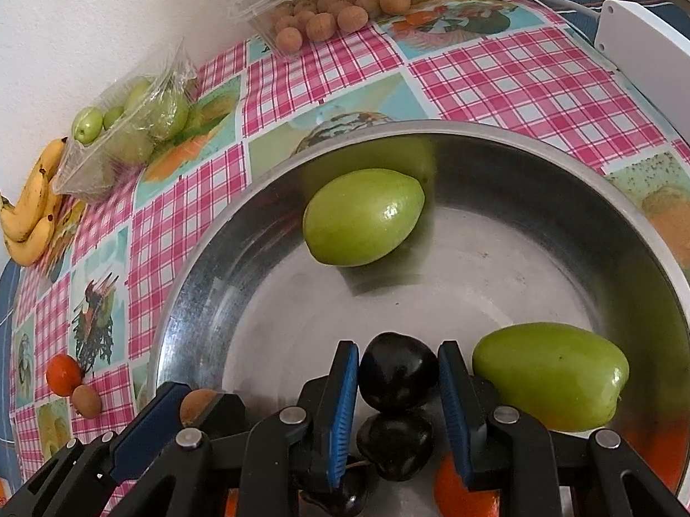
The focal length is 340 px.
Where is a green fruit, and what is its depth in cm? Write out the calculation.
Location: (365, 225)
Edges: (303, 235), (425, 197)
Span in pixels = sqrt((425 - 303)^2 + (235 - 197)^2) = 128 px
Actual span: about 5.4 cm
Distance = focal length * actual span / span in pixels = 340 * 5.4 / 128 = 14.3 cm
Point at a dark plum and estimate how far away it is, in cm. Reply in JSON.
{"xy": [399, 377], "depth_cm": 11.1}
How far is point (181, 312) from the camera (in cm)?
14.1
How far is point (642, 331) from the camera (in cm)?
10.3
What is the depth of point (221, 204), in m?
0.197
